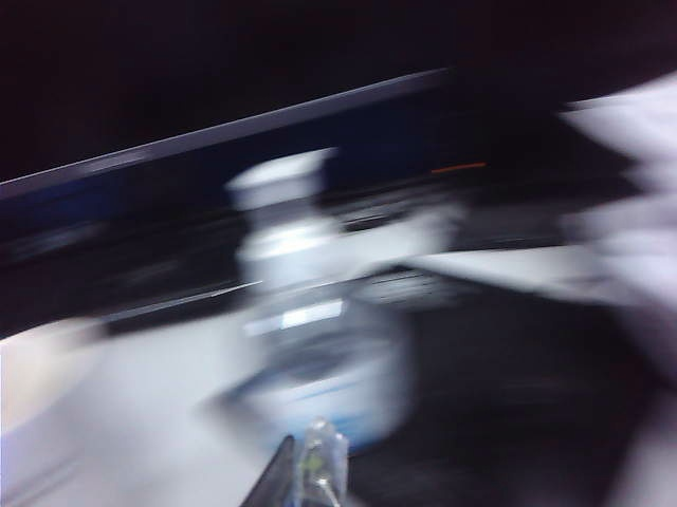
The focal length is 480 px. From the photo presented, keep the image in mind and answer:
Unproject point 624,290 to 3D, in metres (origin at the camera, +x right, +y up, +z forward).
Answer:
(0.184, -0.026, 0.317)

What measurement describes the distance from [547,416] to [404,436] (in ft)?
0.26

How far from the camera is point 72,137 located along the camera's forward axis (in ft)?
1.47

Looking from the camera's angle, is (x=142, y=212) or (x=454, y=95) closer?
(x=454, y=95)

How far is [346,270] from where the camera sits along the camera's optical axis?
17.94 inches

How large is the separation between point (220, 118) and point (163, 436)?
28.1cm

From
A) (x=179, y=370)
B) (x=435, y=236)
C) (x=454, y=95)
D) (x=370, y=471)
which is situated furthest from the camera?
(x=435, y=236)

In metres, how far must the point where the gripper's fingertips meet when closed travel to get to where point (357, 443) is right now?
0.20

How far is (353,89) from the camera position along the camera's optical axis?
453 mm

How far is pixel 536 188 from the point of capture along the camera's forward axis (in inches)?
17.69

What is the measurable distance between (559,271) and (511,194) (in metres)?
0.11

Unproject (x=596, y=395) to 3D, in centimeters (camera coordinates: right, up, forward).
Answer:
(14.3, -8.2, 27.5)

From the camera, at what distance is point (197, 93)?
1.448 feet

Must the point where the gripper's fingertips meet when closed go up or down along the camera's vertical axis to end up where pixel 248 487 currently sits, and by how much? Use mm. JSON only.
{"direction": "down", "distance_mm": 97}

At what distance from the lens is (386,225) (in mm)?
518

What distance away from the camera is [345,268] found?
0.46 metres

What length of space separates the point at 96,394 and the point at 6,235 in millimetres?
341

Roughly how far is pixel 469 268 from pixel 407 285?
0.06 m

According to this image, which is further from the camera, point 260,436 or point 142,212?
point 142,212

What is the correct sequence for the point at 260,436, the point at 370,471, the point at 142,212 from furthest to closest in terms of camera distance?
the point at 142,212
the point at 260,436
the point at 370,471

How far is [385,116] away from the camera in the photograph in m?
0.54

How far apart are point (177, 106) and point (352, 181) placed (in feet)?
0.71

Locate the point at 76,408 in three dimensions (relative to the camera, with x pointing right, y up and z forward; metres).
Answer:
(-0.204, -0.119, 0.368)

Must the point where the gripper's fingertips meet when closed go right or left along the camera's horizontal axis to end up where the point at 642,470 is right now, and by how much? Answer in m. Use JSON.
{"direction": "right", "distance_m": 0.152}

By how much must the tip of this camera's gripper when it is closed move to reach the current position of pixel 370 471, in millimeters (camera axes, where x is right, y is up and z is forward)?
(23, -83, 169)

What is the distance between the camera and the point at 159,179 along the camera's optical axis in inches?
22.00
